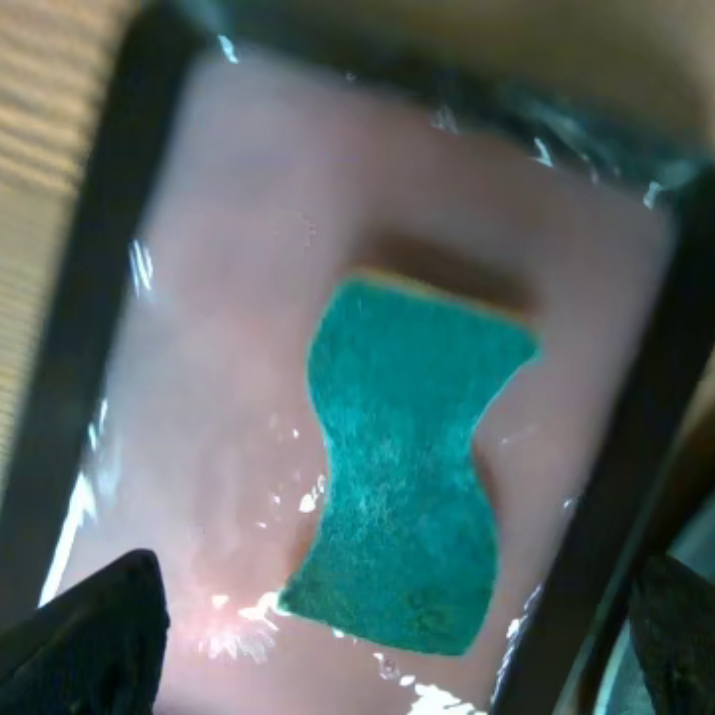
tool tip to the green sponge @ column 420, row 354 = 10.7 cm
